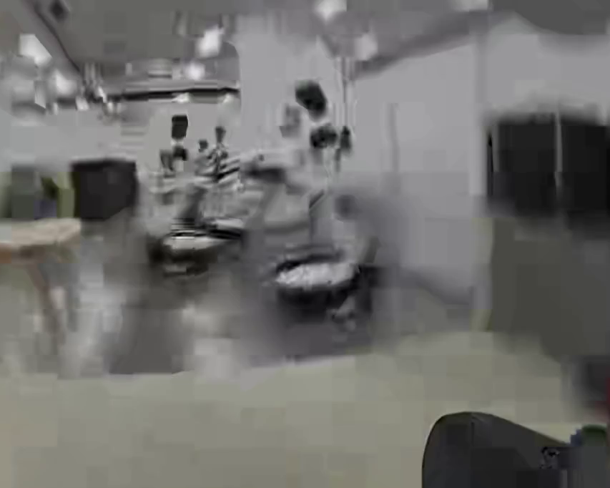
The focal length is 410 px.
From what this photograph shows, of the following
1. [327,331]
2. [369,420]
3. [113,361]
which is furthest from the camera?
[327,331]

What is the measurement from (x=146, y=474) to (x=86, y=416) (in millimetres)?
235

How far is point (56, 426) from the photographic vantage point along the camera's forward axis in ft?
2.265

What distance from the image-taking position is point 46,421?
700mm

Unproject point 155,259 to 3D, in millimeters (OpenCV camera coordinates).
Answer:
(-1398, 155, 3646)

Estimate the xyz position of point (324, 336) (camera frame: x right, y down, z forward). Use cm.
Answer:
(14.1, 60.7, 266.9)

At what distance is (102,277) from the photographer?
3530 mm

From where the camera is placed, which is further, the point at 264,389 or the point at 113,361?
the point at 113,361

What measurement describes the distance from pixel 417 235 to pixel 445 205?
398 millimetres

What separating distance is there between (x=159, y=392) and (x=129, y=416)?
5.13 inches

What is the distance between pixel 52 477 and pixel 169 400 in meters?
0.378

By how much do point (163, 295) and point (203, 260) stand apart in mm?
698

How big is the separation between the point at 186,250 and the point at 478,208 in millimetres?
2524

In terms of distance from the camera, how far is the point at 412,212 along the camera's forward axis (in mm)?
3428

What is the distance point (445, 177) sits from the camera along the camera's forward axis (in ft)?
10.087

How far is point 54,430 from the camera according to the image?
67.7cm

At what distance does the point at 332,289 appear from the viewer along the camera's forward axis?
269.3 centimetres

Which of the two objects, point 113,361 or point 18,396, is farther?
point 113,361

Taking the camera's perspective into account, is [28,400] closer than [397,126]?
Yes

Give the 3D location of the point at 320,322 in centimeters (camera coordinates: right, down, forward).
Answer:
(11.1, 52.0, 271.4)

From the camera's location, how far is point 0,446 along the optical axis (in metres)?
0.572

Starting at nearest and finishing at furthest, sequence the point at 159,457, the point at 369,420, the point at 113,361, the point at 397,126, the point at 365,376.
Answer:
the point at 159,457
the point at 369,420
the point at 365,376
the point at 113,361
the point at 397,126

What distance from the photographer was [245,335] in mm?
2585
